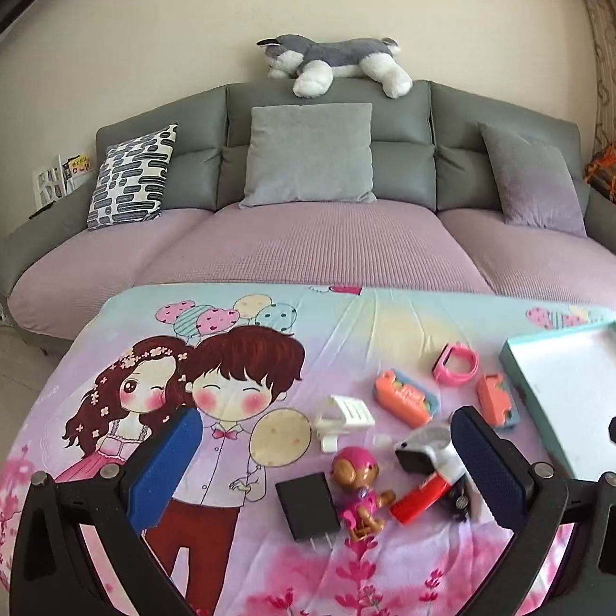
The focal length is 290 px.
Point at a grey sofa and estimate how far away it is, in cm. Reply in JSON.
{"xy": [398, 175], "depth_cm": 86.4}
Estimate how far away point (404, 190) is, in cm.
88.4
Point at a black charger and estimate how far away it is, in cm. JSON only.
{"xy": [307, 507], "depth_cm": 19.3}
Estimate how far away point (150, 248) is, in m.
0.67
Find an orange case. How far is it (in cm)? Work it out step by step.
Position in the image: (400, 394)
Edge pixels: (392, 415), (415, 382)
Span in the image = sqrt((415 - 392)^2 + (415 - 382)^2) = 40 px
True span ≈ 4.2 cm
Depth = focal length * true span / span in the image = 290 * 4.2 / 40 = 30.4 cm
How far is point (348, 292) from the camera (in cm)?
45.5
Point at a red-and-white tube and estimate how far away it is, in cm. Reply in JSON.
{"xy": [424, 495], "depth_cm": 19.2}
